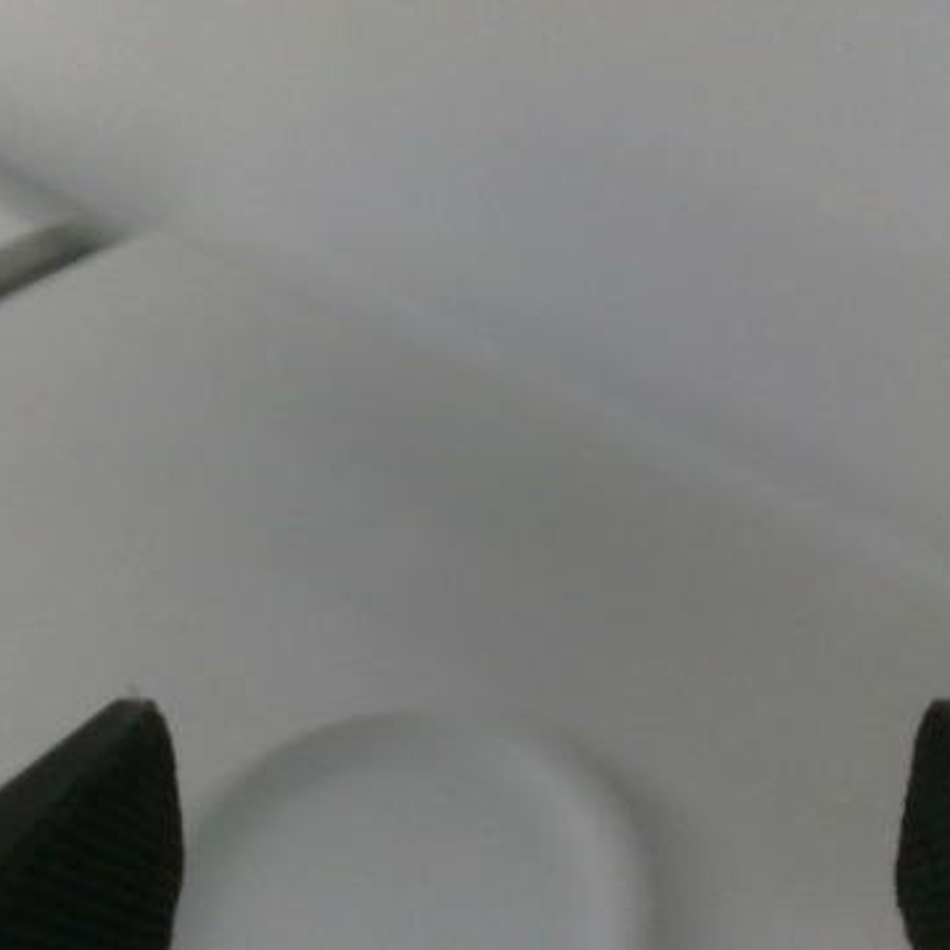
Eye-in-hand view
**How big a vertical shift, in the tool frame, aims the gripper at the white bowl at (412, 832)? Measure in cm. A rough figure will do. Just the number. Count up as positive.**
-25

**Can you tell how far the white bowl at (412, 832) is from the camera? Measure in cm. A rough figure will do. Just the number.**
51

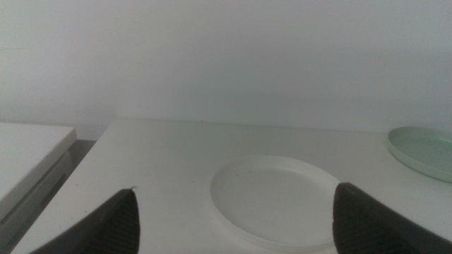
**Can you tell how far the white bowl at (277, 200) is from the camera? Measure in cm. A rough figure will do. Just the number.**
44

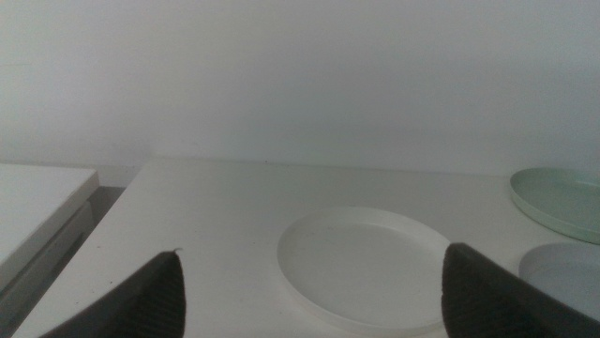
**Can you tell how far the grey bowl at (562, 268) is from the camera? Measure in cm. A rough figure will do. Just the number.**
46

